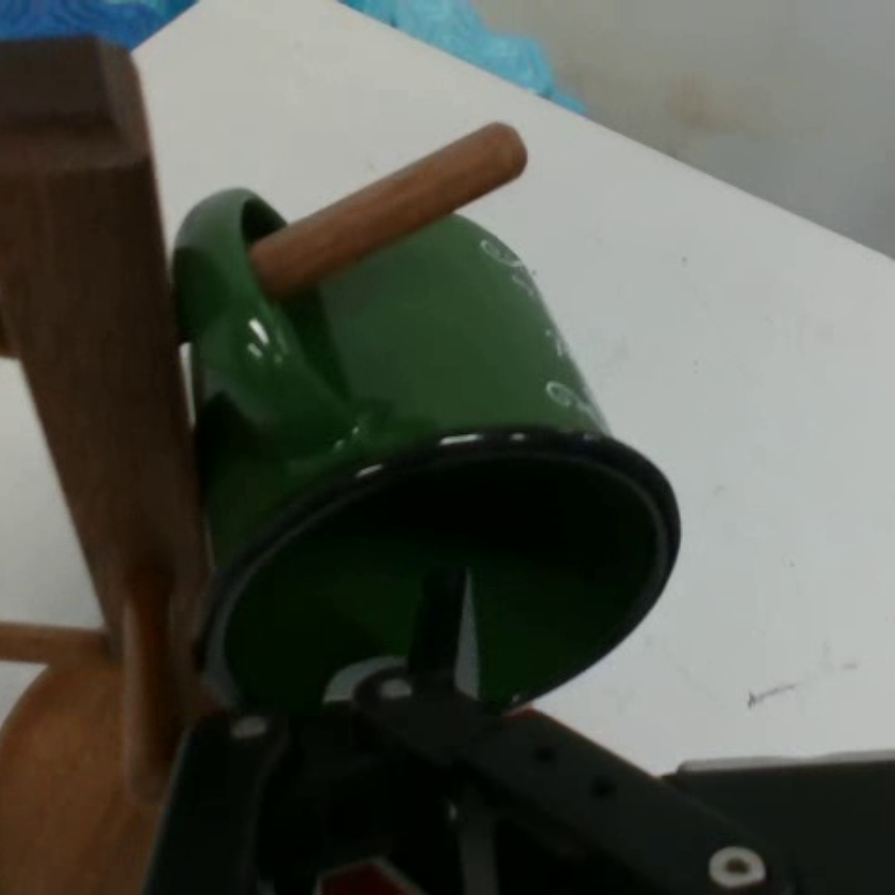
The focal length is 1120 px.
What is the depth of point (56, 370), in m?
0.17
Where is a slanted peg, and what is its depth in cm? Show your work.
Pixel: (398, 196)
Opposite edges: (260, 274), (523, 143)
Size in pixels = √((523 − 260)² + (274 − 143)²) = 294 px
Actual size ≈ 4.5 cm
Depth = focal length × actual size ÷ size in pixels = 1120 × 4.5 ÷ 294 = 17.1 cm
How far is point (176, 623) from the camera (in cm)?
21.9
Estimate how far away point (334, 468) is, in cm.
17.3
